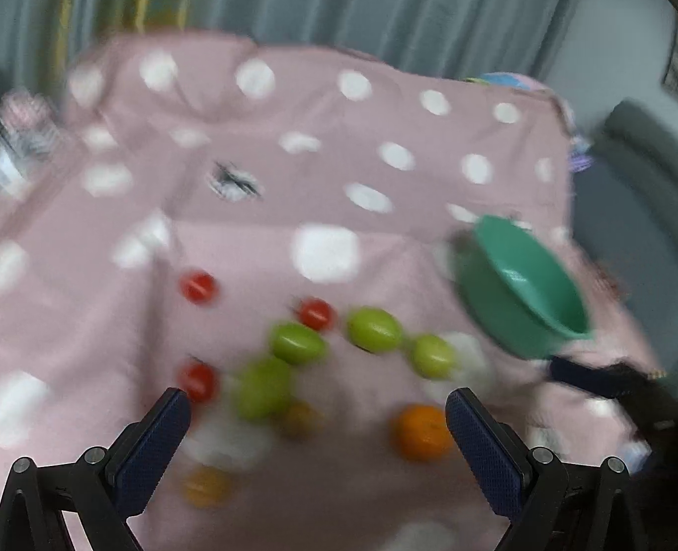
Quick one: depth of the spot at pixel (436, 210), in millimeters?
Close to 502 mm.
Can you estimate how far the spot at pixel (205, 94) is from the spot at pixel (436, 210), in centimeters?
~46.4 cm
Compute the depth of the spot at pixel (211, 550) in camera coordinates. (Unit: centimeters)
10.9 cm or so.
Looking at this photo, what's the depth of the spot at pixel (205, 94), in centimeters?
Estimated at 45.2 cm.
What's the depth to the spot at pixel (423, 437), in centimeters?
Depth: 17.6 cm.
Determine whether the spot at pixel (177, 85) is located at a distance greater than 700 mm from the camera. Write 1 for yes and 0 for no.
0
